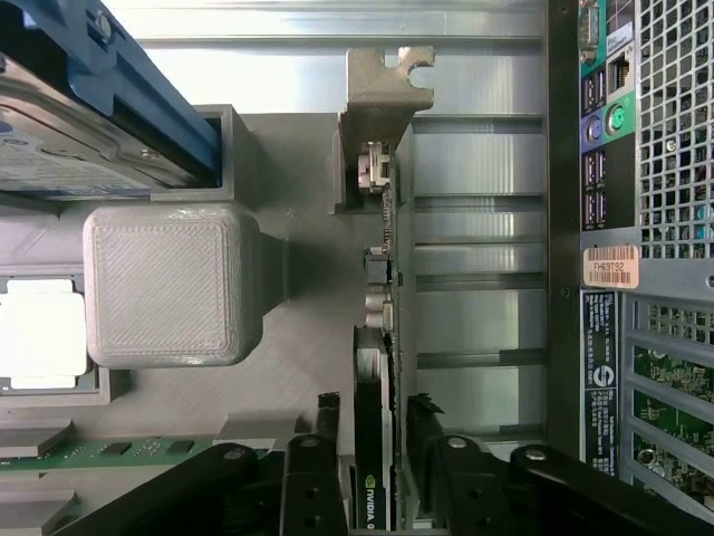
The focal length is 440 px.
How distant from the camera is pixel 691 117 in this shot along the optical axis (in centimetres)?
14.4

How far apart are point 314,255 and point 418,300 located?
0.191 feet

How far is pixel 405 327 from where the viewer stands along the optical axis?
0.220 metres

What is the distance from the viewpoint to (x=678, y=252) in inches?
5.90

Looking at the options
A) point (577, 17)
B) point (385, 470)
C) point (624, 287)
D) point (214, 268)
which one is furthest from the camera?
point (577, 17)

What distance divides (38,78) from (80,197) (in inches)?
5.33

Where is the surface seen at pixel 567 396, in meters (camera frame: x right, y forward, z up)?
(0.103, 0.212, -0.060)

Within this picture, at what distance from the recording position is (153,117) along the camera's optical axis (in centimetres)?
11.8

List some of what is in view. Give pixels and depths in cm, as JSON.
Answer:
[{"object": "open computer case", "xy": [658, 112], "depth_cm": 15.7}, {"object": "grey fixture tray", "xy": [302, 345], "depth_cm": 21.8}, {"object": "hard drive", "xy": [67, 124], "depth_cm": 9.8}, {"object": "processor chip", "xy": [38, 336], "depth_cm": 19.5}, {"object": "memory stick", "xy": [99, 451], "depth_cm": 20.0}, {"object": "gpu", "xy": [378, 357], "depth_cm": 14.0}]

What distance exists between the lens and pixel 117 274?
0.075 metres

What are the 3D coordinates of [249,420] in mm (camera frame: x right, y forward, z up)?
(-53, 216, -73)

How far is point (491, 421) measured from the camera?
0.228 metres

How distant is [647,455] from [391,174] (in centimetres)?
19.1

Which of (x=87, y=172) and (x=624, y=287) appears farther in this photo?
(x=624, y=287)

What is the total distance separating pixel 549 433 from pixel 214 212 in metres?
0.203

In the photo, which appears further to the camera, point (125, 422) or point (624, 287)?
point (125, 422)

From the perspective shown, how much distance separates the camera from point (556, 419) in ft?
0.699

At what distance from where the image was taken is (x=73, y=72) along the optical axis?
0.273 ft
